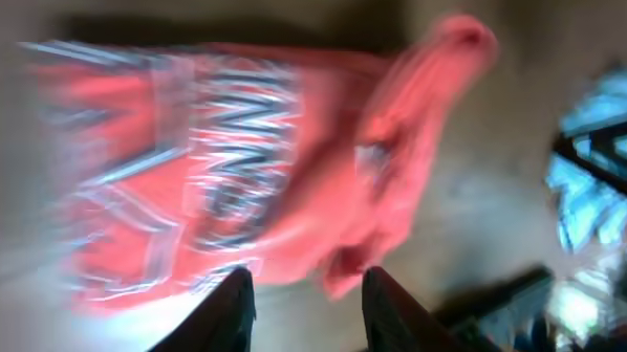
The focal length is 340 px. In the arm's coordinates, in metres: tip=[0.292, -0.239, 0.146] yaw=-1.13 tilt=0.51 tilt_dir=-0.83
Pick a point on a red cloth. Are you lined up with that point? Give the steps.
Red cloth: at (249, 151)
Going straight down, the gripper lands at: (216, 173)
Error right in the picture ≈ 0.018 m
Error up in the picture ≈ 0.012 m
Picture right, in the arm's axes = (cos(yaw), sin(yaw)) = (cos(-1.13), sin(-1.13)) = (0.427, -0.904)
Picture up, in the arm's axes = (-sin(yaw), cos(yaw)) = (0.904, 0.427)
Move = error right × picture right + error up × picture up = 0.018 × (0.427, -0.904) + 0.012 × (0.904, 0.427) = (0.019, -0.011) m
New position = tip + move = (0.292, -0.239) + (0.019, -0.011) = (0.311, -0.250) m
Length of the move = √(0.019² + (-0.011)²) = 0.022 m
Lined up (within 0.02 m)? 0.022 ≥ 0.02, so no
